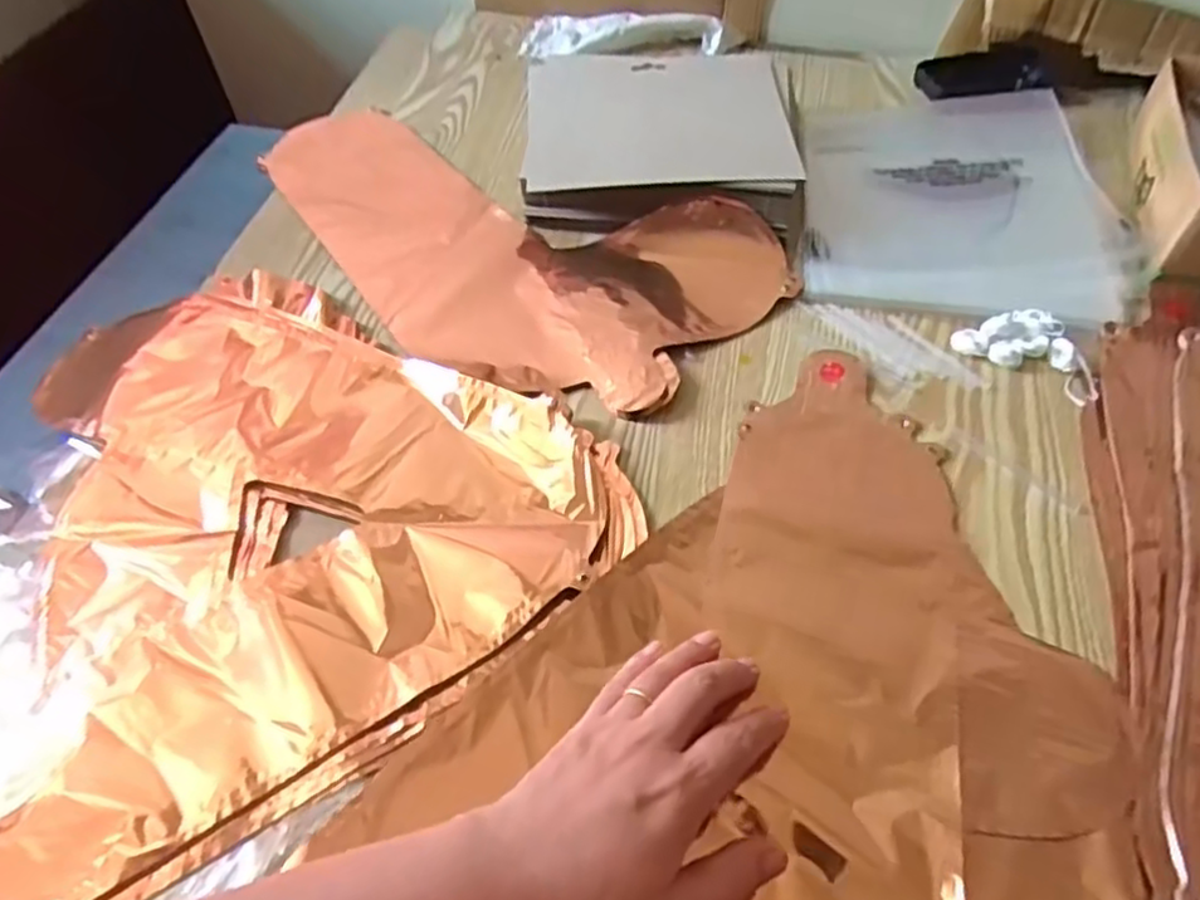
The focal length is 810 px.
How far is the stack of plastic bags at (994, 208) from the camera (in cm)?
61.1
